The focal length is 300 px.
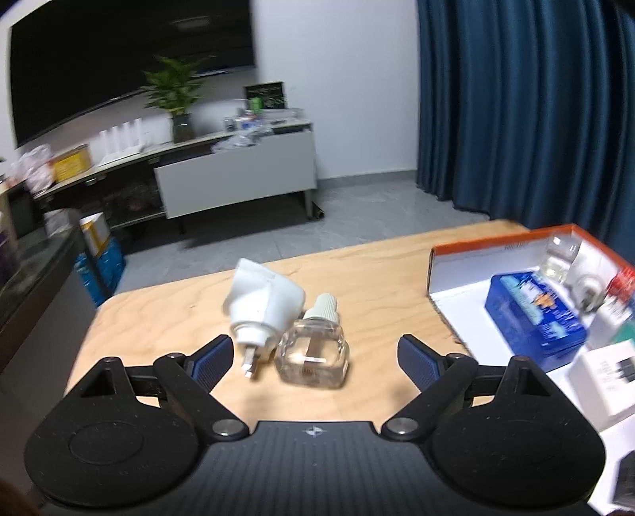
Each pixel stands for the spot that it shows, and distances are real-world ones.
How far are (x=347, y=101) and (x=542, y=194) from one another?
108.4cm

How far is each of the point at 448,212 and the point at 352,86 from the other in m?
0.841

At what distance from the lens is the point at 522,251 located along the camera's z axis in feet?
0.848

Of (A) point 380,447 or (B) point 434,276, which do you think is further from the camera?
(B) point 434,276

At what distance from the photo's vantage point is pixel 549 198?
877 millimetres

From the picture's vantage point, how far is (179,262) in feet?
3.635

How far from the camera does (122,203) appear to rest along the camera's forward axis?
107.6 cm

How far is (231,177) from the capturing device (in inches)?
40.85

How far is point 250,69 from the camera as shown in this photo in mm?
1196

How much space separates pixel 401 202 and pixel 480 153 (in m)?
0.494

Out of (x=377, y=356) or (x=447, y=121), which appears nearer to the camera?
(x=377, y=356)

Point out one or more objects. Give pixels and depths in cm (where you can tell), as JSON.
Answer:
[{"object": "clear glass refill bottle", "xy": [314, 351]}, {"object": "orange-rimmed white box", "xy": [468, 258], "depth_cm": 24.9}, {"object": "wooden table", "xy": [158, 317], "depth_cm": 26.2}, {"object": "blue tin", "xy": [533, 313], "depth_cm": 17.5}]

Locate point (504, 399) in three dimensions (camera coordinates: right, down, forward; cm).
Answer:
(5.0, 3.4, 6.2)

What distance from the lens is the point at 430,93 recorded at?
4.196ft

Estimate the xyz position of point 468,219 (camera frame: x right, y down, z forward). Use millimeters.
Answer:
(738, -251, 1288)

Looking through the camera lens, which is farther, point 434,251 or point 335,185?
point 335,185

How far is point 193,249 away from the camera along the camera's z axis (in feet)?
3.902

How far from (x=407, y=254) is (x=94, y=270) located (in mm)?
604
